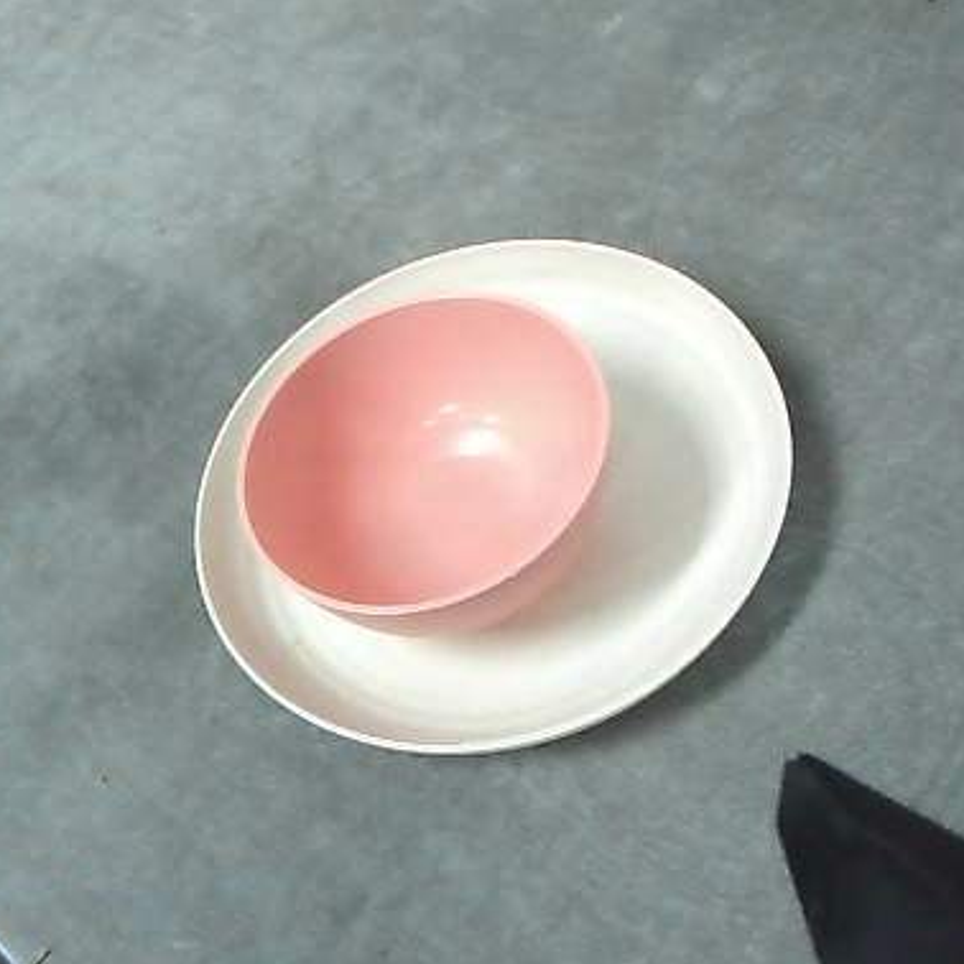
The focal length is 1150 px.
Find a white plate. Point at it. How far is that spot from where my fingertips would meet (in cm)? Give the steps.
Where the fingertips would meet: pixel (366, 795), depth ≈ 12.3 cm
White plate: pixel (697, 478), depth ≈ 37.5 cm
Ahead = object depth − fingertip depth = 37.5 − 12.3 = 25.2 cm
Right of the fingertips ≈ 11.0 cm
Down from the fingertips ≈ -4.3 cm
Total distance = √(ahead² + right² + down²) = √(25.2² + 11.0² + (-4.3)²) = 27.8 cm
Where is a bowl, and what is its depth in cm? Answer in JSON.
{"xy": [424, 457], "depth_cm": 40.8}
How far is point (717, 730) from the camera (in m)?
0.34
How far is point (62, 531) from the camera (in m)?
0.46
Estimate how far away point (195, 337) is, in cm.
49.9
